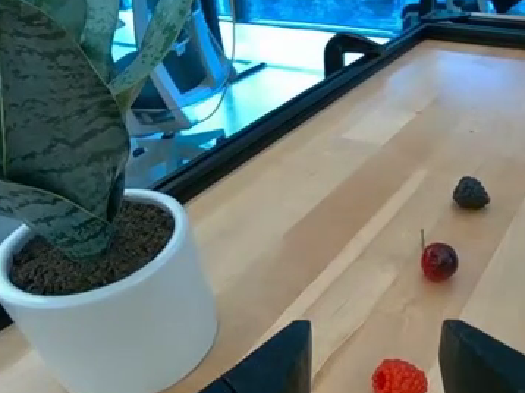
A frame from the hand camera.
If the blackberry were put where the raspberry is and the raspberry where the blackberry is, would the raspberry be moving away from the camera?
Yes.
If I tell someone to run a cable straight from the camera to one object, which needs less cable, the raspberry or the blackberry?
The raspberry.
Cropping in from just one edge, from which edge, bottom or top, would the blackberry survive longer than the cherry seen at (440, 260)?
Bottom.
